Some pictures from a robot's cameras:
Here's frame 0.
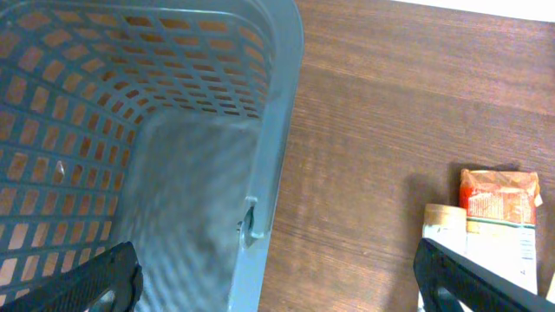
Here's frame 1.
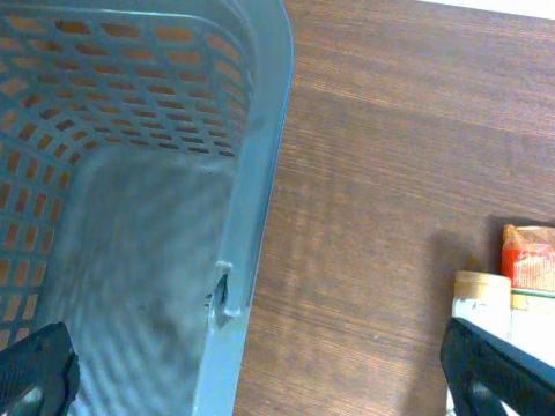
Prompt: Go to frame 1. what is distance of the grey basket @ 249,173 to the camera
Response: 0.149 meters

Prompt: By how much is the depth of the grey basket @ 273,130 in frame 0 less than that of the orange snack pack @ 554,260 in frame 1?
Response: 0.211 meters

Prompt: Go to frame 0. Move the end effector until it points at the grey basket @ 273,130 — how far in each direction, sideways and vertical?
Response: left: 0.002 meters, up: 0.019 meters

